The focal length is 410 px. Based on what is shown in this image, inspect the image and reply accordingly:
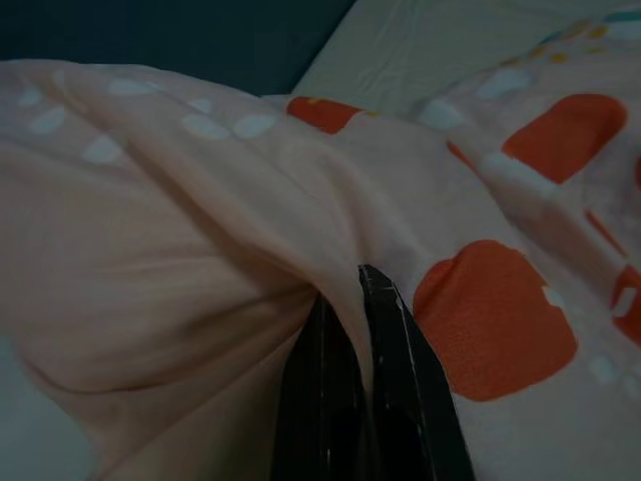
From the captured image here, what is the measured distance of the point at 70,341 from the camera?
0.10 m

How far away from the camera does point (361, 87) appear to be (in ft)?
2.00

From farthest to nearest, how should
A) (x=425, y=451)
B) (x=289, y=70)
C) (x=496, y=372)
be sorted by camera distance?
(x=289, y=70) > (x=496, y=372) > (x=425, y=451)

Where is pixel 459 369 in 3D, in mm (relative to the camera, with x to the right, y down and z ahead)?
(31, 30, 95)

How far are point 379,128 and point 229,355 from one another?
94 mm

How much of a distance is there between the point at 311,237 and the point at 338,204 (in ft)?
0.07

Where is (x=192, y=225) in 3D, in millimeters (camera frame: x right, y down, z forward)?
(-34, -4, 105)

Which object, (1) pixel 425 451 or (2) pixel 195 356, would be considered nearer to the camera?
(1) pixel 425 451

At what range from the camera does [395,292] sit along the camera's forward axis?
0.288 ft

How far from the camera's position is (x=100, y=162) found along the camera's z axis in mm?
114

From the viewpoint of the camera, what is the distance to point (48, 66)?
125 millimetres

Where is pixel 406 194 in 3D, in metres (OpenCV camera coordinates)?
(0.024, -0.013, 0.121)

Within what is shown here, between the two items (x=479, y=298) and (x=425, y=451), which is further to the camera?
(x=479, y=298)

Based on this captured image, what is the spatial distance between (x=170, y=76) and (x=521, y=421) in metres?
0.14

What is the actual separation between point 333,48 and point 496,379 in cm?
67.7

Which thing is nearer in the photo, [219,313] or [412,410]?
[412,410]

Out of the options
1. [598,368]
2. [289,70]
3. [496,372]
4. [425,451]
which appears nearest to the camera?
[425,451]

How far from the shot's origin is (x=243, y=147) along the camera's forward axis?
110mm

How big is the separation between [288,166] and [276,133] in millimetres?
12

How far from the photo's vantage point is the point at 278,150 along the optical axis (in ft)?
0.38

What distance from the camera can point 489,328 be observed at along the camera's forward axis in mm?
102

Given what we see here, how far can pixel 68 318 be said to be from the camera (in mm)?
101
